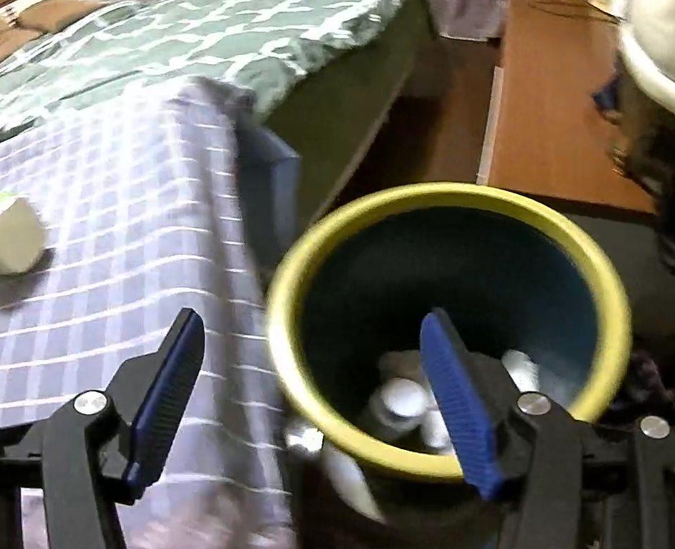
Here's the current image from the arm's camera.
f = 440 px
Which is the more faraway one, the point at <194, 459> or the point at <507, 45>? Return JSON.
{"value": "point at <507, 45>"}

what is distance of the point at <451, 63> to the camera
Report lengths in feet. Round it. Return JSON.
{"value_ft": 8}

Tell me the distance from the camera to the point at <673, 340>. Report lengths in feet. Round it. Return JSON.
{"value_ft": 2}

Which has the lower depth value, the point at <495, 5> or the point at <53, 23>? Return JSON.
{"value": "point at <53, 23>"}

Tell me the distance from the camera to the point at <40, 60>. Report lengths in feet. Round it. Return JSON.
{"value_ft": 5}

